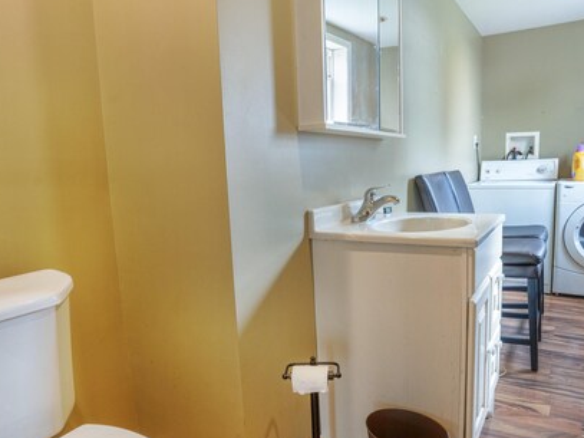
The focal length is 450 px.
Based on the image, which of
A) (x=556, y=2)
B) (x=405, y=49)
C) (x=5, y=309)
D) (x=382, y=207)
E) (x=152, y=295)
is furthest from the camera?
(x=556, y=2)

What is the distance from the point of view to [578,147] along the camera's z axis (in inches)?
142

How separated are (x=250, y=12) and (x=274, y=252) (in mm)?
691

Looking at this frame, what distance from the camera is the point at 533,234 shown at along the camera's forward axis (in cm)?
276

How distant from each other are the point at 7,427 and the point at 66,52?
100cm

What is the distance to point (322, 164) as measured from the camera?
63.2 inches

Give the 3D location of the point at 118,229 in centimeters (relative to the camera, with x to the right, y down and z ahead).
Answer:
(-56, 3, 147)

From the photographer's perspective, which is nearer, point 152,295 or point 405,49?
point 152,295

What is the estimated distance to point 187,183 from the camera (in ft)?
4.19

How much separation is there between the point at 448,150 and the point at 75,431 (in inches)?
110

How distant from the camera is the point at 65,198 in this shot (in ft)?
4.41

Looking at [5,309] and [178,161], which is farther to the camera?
[178,161]

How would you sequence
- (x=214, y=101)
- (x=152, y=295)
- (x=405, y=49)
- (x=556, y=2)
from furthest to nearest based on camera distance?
(x=556, y=2) > (x=405, y=49) > (x=152, y=295) > (x=214, y=101)

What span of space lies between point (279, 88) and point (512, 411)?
5.40 ft

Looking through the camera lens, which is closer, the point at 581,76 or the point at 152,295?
the point at 152,295

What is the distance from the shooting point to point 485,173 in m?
3.96

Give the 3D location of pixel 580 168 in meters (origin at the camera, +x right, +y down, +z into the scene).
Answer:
(2.30, -0.40, 3.47)

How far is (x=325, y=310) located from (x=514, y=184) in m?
2.56

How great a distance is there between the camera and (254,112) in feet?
4.24

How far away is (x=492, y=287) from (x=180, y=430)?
1.21 meters

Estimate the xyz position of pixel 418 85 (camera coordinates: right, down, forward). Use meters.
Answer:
(0.69, -0.72, 2.43)

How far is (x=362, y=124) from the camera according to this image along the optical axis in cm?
175

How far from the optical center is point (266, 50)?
135 centimetres
